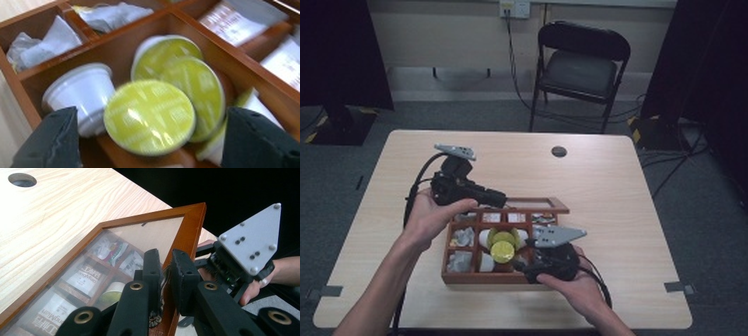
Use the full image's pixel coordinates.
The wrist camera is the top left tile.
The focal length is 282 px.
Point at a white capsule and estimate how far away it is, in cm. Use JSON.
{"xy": [80, 92], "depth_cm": 17.2}
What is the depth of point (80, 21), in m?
0.207
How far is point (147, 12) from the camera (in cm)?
22.1
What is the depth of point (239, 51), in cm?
17.7
